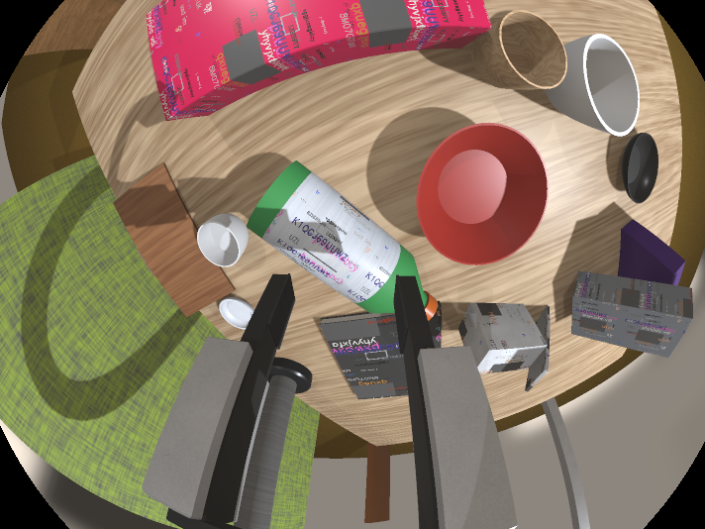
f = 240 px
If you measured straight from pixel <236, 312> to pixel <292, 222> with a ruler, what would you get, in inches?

approx. 8.1 in

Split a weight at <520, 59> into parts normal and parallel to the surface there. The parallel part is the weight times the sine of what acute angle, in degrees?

approx. 0°

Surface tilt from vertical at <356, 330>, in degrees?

approx. 90°

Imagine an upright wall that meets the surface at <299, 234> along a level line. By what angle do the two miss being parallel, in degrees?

approx. 82°

